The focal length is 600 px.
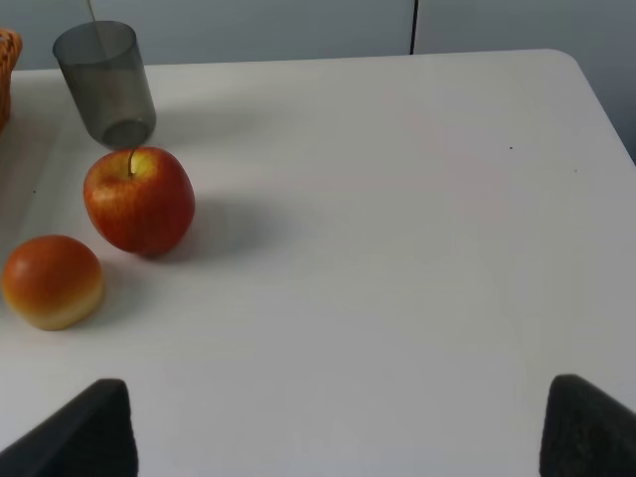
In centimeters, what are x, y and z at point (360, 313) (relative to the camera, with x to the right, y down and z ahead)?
(2.9, 5.3, 43.5)

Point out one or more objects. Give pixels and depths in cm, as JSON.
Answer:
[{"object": "grey translucent cup", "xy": [105, 82], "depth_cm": 51.2}, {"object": "red apple", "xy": [138, 200], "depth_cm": 42.8}, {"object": "orange-red peach-like fruit", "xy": [52, 280], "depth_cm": 40.0}]

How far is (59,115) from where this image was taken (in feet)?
1.923

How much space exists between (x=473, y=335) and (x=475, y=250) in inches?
3.06

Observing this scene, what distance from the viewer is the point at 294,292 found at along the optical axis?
448mm

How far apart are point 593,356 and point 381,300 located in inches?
5.79

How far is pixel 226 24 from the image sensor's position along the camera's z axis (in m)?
0.733

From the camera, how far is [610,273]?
1.501ft

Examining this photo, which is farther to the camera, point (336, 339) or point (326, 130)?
point (326, 130)

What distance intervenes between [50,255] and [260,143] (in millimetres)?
223

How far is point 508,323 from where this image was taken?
429 mm

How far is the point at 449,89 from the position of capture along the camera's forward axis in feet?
2.003

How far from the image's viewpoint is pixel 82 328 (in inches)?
16.88

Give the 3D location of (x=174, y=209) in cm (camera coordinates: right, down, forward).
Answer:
(-10.7, -2.3, 44.4)

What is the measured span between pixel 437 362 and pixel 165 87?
39.2 cm

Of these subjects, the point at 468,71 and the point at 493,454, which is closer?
the point at 493,454

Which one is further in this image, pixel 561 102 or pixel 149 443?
pixel 561 102

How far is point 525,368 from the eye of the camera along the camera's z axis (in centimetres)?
40.7
